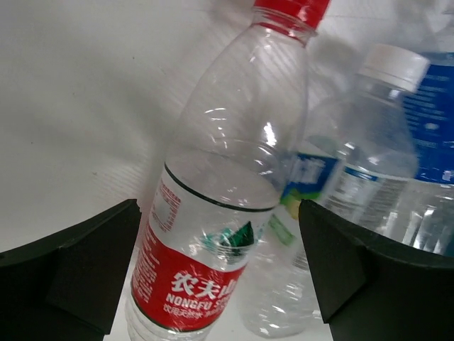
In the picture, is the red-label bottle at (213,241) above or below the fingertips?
In the picture, the red-label bottle at (213,241) is below the fingertips.
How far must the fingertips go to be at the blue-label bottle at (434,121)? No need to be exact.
Something like 13 centimetres.
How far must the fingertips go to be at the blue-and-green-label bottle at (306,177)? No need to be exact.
Something like 5 centimetres.
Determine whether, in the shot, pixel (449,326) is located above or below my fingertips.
Pixel (449,326) appears below the fingertips in the shot.
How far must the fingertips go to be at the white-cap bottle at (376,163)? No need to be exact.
Something like 9 centimetres.
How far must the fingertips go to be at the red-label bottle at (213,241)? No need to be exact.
Something like 2 centimetres.
